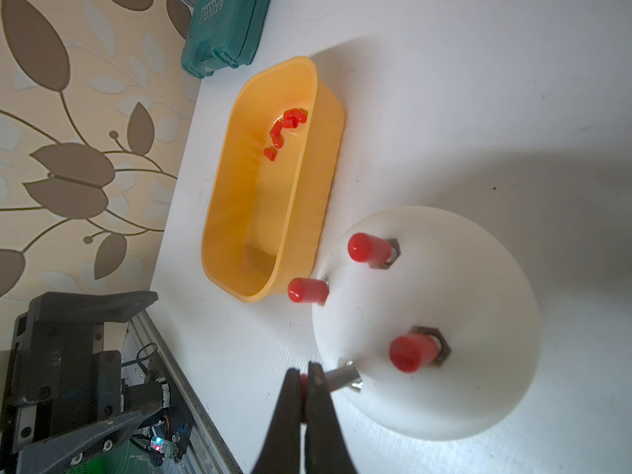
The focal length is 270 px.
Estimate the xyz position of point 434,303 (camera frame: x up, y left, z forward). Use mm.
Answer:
(-26, -49, 115)

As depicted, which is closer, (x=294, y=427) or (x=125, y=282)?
(x=294, y=427)

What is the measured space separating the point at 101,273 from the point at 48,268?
0.096 m

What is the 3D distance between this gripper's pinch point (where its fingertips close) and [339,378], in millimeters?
28

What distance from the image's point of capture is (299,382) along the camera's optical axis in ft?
0.281

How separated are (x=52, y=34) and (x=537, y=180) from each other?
785 millimetres

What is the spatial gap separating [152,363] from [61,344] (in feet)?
1.216

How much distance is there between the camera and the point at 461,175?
217mm

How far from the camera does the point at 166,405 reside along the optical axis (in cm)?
44.8

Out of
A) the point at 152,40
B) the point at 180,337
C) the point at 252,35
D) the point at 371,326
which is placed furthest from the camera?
the point at 152,40

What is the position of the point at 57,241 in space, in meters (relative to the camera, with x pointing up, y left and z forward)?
(-0.008, 0.567, 0.541)

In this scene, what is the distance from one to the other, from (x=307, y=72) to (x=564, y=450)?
0.336 meters

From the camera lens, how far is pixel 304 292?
0.430ft

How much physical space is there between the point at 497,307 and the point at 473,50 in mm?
212

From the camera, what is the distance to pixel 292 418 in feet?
0.235

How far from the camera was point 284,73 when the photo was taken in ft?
0.964

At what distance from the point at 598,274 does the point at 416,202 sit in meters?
0.116

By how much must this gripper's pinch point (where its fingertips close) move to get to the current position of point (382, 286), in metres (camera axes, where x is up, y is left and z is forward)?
(0.028, -0.036, 0.029)

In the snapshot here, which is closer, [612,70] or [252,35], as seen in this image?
[612,70]

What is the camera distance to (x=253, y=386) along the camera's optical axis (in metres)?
0.339

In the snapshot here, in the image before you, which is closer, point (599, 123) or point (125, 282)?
point (599, 123)

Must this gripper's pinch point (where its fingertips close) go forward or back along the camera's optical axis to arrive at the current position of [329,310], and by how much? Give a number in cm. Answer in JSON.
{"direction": "forward", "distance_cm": 4.3}

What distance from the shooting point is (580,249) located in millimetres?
169

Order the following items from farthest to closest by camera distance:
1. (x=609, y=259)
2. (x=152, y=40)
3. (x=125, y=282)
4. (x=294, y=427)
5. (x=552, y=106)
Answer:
(x=125, y=282), (x=152, y=40), (x=552, y=106), (x=609, y=259), (x=294, y=427)

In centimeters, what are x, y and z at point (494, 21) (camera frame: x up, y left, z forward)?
(16.0, -14.1, 21.8)

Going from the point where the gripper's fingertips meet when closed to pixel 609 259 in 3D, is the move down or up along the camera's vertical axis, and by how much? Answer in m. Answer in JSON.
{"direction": "up", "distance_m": 0.037}

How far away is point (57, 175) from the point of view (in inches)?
20.37
